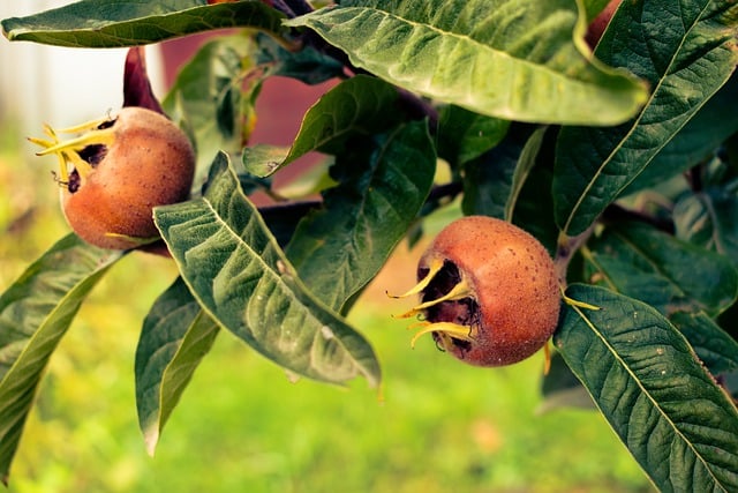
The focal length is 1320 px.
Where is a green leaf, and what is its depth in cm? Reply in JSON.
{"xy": [258, 285], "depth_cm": 32.7}
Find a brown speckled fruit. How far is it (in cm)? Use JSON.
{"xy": [121, 176], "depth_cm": 38.0}
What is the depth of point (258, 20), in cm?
38.0
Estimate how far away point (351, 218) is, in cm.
39.2
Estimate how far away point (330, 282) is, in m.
0.37
